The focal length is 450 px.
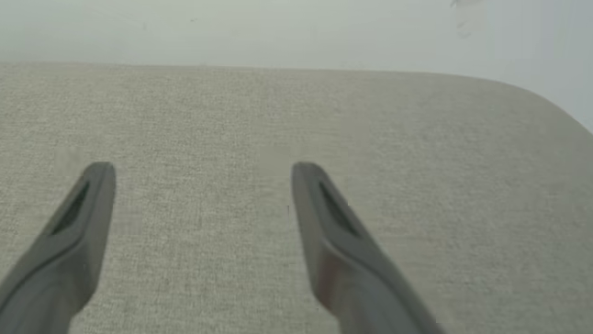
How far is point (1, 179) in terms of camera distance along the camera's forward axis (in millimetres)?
248

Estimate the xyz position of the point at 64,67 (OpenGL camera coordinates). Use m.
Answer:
(-0.231, 0.100, -0.409)

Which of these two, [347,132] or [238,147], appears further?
[347,132]

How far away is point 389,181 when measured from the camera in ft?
1.016

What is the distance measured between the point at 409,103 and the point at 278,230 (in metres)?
0.205

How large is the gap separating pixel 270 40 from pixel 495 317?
0.474 metres

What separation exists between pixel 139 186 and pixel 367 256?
0.209 m

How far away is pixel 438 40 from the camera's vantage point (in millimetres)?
659

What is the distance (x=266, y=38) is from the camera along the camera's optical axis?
2.033 feet

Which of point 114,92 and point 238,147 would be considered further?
point 114,92

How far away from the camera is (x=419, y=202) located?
0.297 m

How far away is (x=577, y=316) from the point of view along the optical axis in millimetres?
248

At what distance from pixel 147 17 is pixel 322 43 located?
0.245 metres

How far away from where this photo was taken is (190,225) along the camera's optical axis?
24.6cm

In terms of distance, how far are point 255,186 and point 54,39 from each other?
18.49 inches

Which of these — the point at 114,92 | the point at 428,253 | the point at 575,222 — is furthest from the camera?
the point at 114,92

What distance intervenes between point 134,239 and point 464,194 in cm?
20.7

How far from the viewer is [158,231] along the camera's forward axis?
0.780 ft

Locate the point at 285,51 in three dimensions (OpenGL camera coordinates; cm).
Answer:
(-1.6, 16.3, -63.5)

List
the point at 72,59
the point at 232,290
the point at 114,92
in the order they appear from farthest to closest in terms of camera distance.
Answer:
the point at 72,59 → the point at 114,92 → the point at 232,290

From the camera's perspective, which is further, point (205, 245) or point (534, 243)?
point (534, 243)

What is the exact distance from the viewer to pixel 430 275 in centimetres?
25.2

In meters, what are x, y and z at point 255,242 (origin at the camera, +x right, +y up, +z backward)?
(-0.023, -0.041, -0.245)
